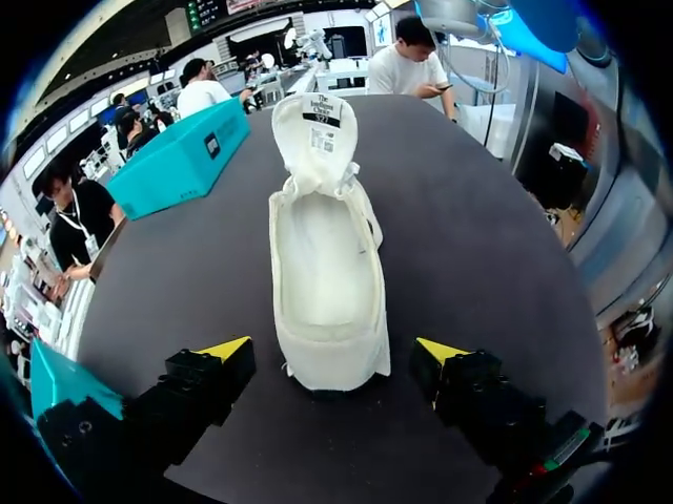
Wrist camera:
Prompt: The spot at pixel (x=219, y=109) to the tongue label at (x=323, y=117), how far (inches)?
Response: Roughly 17.8 in

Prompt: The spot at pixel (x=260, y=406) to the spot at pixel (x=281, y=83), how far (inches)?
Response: Roughly 105.3 in

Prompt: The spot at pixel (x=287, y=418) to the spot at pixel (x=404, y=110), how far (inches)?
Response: Roughly 31.5 in

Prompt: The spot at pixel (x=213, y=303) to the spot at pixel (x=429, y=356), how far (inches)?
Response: Roughly 9.7 in

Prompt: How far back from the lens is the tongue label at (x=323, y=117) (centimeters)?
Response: Roughly 15.3 cm

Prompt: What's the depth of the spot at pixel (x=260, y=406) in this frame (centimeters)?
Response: Roughly 16.8 cm

